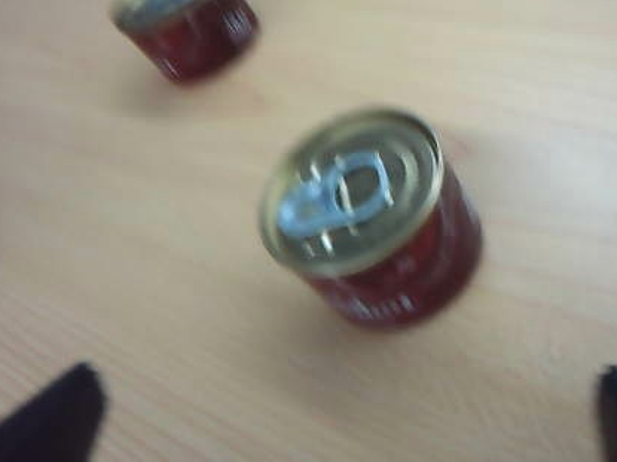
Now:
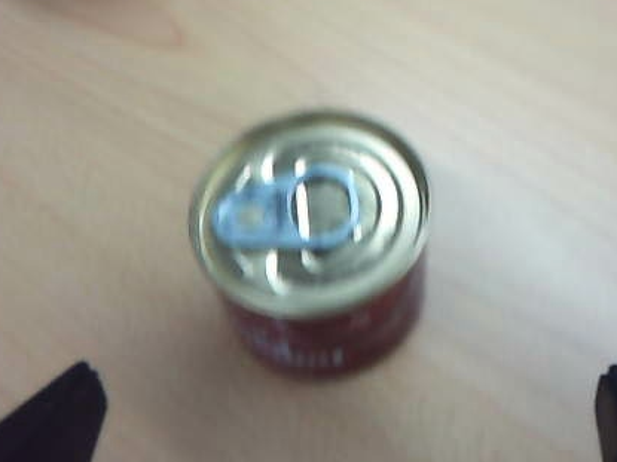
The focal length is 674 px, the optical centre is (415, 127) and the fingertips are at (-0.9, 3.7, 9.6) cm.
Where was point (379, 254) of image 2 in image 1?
[408, 210]
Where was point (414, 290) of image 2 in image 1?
[455, 231]
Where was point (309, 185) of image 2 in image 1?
[347, 174]
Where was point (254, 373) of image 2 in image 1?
[353, 334]
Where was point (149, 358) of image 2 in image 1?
[274, 345]
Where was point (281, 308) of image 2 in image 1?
[337, 271]
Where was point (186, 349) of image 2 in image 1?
[299, 330]
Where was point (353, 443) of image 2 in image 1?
[441, 369]
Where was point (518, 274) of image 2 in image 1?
[563, 199]
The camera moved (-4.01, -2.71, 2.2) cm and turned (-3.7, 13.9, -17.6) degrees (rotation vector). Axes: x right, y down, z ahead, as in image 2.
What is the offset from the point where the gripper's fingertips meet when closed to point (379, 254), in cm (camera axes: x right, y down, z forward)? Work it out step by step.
In image 1: (408, 210)
Lens distortion: small
With the camera's turn undone = (408, 210) rotated by (3.7, -13.9, 17.6) degrees = (225, 137)
Parallax in x = 225 - 379 = -154 px
Pixels from centre = 225 - 415 = -190 px
Depth = (focal length * move right - pixels from centre * move ahead) / parallax = (674 * (-4.01) - (-190) * 2.2) / (-154) = (-2702.74 - (-418)) / (-154) = -2284.74 / (-154) = 14.8 cm
Right of the camera = (x - centre x) * depth / focal length = (379 - 415) * 14.8 / 674 = -0.8 cm
Down from the camera = (y - centre y) * depth / focal length = (254 - 127) * 14.8 / 674 = 2.8 cm
Offset = (right, down, depth) - fingertips = (-0.8, 2.8, 14.8) - (-0.9, 3.7, 9.6) = (0.1, -0.9, 5.2) cm
Between the fingers? no
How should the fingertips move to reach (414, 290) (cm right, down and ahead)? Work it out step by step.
In image 1: (455, 231)
Lens distortion: small
With the camera's turn undone = (455, 231) rotated by (3.7, -13.9, 17.6) degrees = (266, 171)
Parallax in x = 266 - 414 = -148 px
Pixels from centre = 266 - 415 = -149 px
Depth = (focal length * move right - pixels from centre * move ahead) / parallax = (674 * (-4.01) - (-149) * 2.2) / (-148) = (-2702.74 - (-327.8)) / (-148) = -2374.94 / (-148) = 16.0 cm
Right of the camera = (x - centre x) * depth / focal length = (414 - 415) * 16.0 / 674 = 0.0 cm
Down from the camera = (y - centre y) * depth / focal length = (290 - 127) * 16.0 / 674 = 3.9 cm
Offset = (right, down, depth) - fingertips = (0.0, 3.9, 16.0) - (-0.9, 3.7, 9.6) = (0.9, 0.2, 6.4) cm
Between the fingers? no
